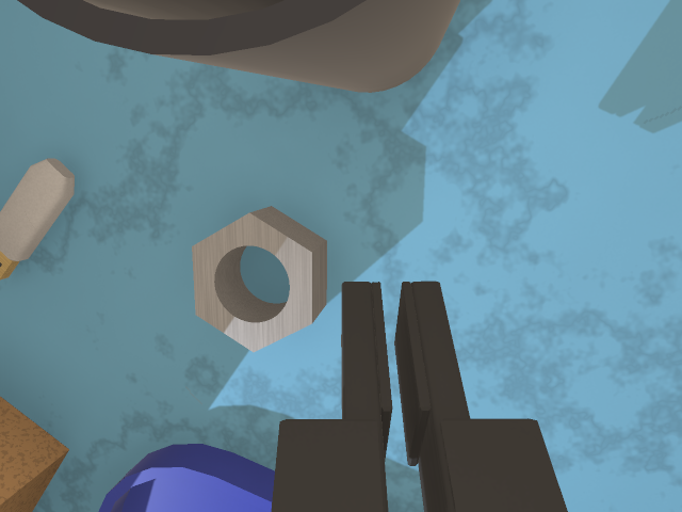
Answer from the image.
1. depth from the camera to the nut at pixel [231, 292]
~16.1 cm
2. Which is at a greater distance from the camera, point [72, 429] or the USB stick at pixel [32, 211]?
point [72, 429]
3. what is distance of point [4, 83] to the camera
~17.4 cm
